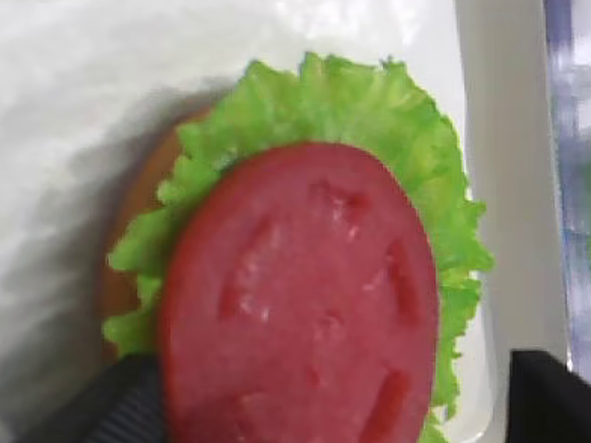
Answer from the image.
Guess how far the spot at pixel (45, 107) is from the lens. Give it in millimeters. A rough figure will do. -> Approx. 142 mm.
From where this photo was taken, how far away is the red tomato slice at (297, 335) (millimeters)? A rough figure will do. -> Approx. 151 mm.
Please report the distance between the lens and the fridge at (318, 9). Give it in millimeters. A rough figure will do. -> Not in frame.
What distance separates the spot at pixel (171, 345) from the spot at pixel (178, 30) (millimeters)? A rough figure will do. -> Approx. 67 mm.
